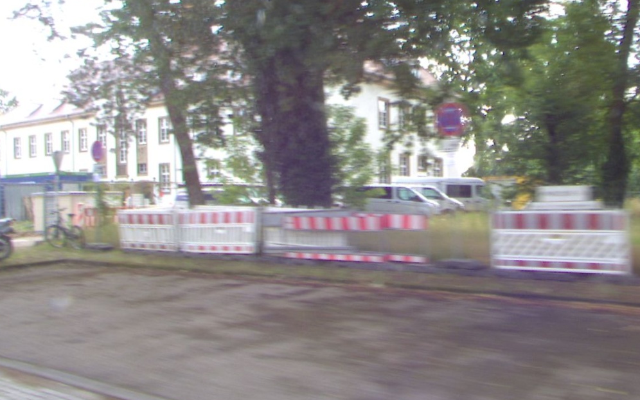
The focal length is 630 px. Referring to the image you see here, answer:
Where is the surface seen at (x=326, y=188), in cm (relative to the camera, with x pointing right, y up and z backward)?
(21, 31, -1737)

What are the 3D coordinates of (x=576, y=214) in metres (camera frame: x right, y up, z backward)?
(4.01, -0.21, -9.54)

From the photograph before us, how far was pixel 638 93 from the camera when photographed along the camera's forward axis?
102 ft

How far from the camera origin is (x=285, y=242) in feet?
44.0

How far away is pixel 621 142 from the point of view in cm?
3147

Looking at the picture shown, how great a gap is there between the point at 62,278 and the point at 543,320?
9508 millimetres

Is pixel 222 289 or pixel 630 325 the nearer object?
pixel 630 325

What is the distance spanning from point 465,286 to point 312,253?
4123 mm

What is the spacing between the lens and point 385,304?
28.7ft

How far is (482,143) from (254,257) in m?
19.2

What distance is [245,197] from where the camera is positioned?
84.0 ft

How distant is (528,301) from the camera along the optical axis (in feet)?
28.1

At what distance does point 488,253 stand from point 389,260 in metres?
1.89

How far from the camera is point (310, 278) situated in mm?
11243

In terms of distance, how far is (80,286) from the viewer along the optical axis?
11713mm

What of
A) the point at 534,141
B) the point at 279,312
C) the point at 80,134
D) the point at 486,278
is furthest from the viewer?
the point at 80,134

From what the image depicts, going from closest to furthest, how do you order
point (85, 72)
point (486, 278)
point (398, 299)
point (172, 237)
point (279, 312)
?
point (279, 312), point (398, 299), point (486, 278), point (172, 237), point (85, 72)

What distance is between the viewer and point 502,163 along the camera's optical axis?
2903 cm

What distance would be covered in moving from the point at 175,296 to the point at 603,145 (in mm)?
30540

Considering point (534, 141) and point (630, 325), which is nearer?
point (630, 325)

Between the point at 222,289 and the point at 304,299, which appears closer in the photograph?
the point at 304,299

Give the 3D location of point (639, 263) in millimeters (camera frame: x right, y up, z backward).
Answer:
(5114, -983, -9664)

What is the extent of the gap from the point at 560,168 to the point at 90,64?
19.9m
